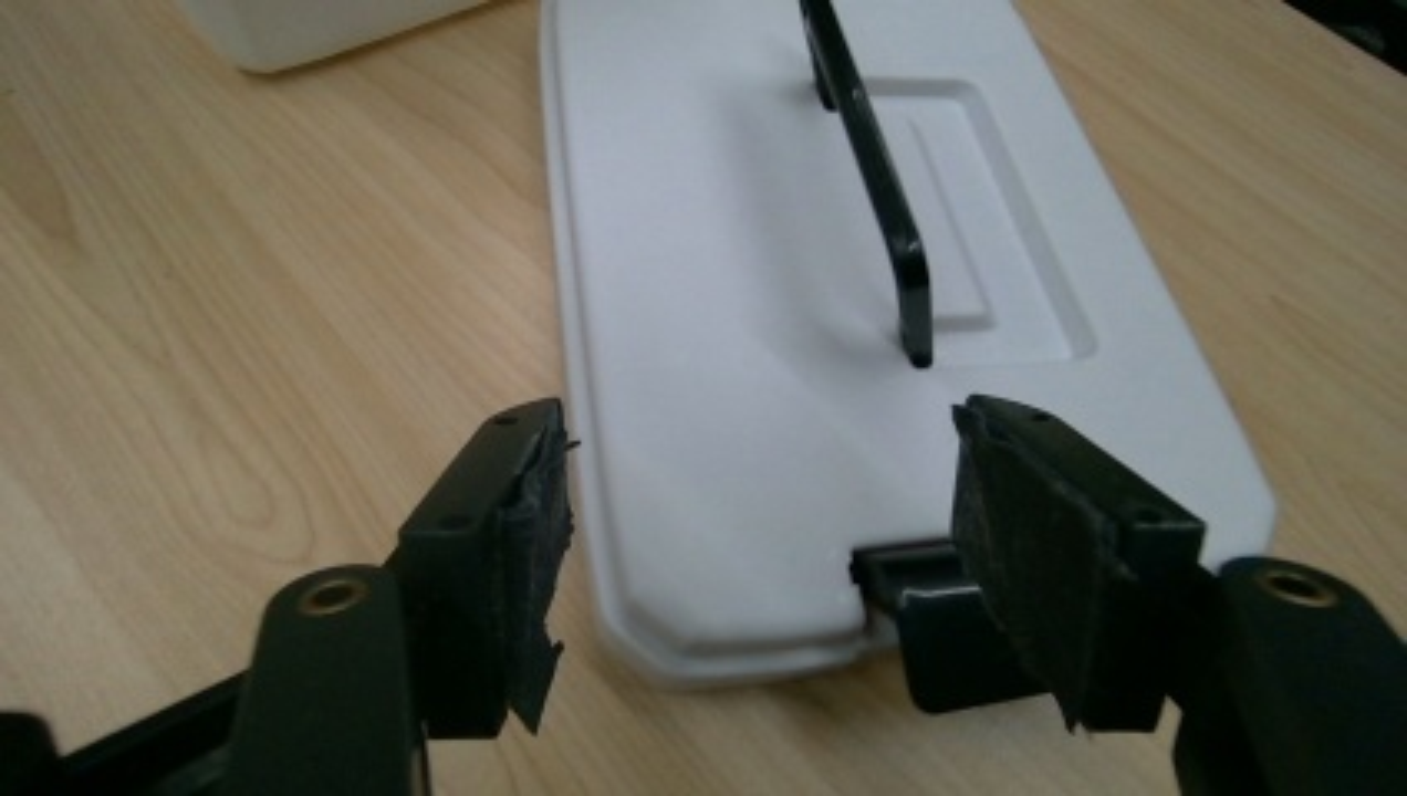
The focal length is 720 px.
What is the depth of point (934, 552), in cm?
15.6
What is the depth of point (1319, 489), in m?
0.22
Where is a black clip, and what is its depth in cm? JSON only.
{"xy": [904, 578], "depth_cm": 15.0}
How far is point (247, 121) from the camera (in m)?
0.23
